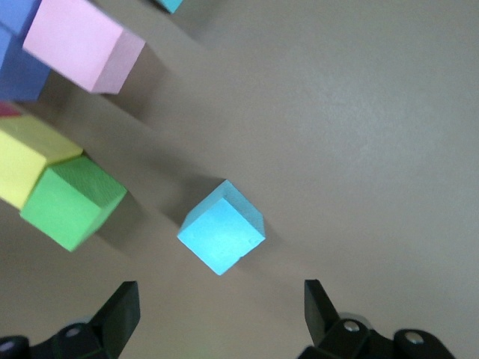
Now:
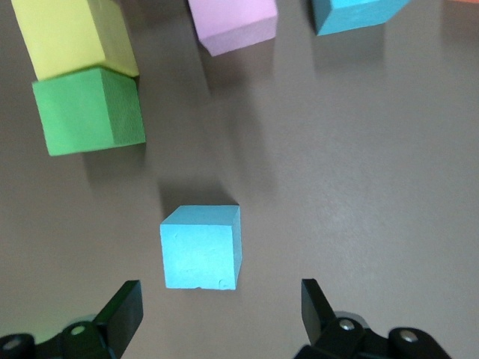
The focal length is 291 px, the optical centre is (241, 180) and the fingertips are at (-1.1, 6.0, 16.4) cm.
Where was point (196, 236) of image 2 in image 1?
[206, 224]
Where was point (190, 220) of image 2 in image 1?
[195, 216]
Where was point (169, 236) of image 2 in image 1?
[189, 239]
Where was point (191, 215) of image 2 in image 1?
[196, 213]
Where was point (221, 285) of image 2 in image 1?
[253, 242]
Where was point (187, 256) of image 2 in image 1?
[213, 242]
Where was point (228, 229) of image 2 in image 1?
[223, 201]
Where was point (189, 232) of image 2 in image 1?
[199, 225]
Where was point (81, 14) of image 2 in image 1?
[7, 142]
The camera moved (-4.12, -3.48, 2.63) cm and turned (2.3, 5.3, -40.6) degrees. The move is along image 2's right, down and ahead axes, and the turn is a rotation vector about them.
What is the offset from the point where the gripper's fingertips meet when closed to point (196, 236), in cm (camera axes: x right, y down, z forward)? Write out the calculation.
Same point in image 1: (206, 224)
Lens distortion: small
With the camera's turn undone = (206, 224) rotated by (-2.3, -5.3, 40.6) degrees = (155, 192)
Shift in y = 192 - 236 = -44 px
Pixels from centre = 192 - 180 = 12 px
Depth = (focal length * move down - pixels from centre * move ahead) / shift = (291 * (-3.48) - 12 * 2.63) / (-44) = (-1012.68 - 31.56) / (-44) = -1044.24 / (-44) = 23.7 cm
Right of the camera = (x - centre x) * depth / focal length = (196 - 241) * 23.7 / 291 = -3.7 cm
Down from the camera = (y - centre y) * depth / focal length = (236 - 180) * 23.7 / 291 = 4.6 cm
Offset = (right, down, depth) - fingertips = (-3.7, 4.6, 23.7) - (-1.1, 6.0, 16.4) = (-2.6, -1.4, 7.3) cm
Would closing now pinch that exact spot? no
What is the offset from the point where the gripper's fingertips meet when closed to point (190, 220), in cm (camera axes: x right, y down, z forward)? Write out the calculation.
Same point in image 1: (195, 216)
Lens distortion: small
With the camera's turn undone = (195, 216) rotated by (-2.3, -5.3, 40.6) degrees = (152, 179)
Shift in y = 179 - 220 = -41 px
Pixels from centre = 179 - 180 = -1 px
Depth = (focal length * move down - pixels from centre * move ahead) / shift = (291 * (-3.48) - (-1) * 2.63) / (-41) = (-1012.68 - (-2.63)) / (-41) = -1010.05 / (-41) = 24.6 cm
Right of the camera = (x - centre x) * depth / focal length = (190 - 241) * 24.6 / 291 = -4.3 cm
Down from the camera = (y - centre y) * depth / focal length = (220 - 180) * 24.6 / 291 = 3.4 cm
Offset = (right, down, depth) - fingertips = (-4.3, 3.4, 24.6) - (-1.1, 6.0, 16.4) = (-3.2, -2.6, 8.2) cm
Would closing now pinch that exact spot? no
